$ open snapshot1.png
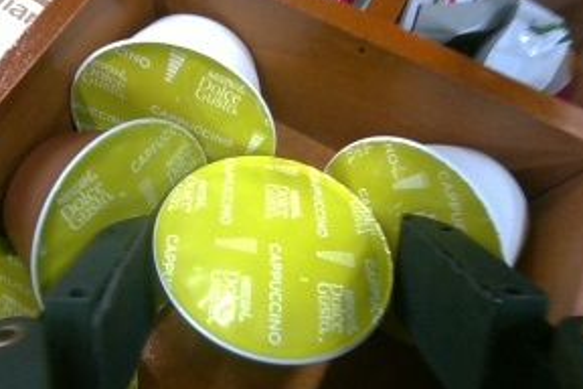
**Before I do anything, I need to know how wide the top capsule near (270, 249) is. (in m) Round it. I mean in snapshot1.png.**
~0.05 m

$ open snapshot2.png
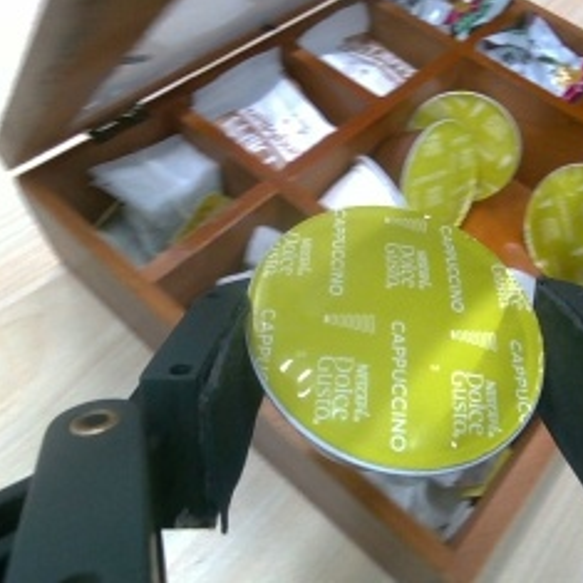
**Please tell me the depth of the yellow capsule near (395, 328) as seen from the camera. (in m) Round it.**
~0.08 m

